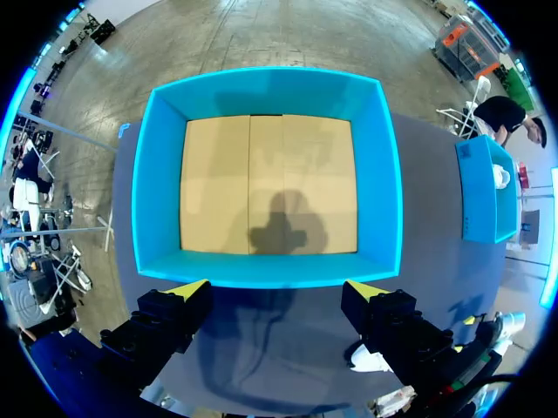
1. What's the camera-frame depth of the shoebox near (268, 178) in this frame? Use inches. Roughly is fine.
13
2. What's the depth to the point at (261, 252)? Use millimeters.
340
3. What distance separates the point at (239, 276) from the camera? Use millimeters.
222
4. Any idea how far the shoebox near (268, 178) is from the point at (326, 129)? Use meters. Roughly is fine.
0.16
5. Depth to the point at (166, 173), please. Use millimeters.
284
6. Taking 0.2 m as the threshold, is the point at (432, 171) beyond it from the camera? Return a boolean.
true
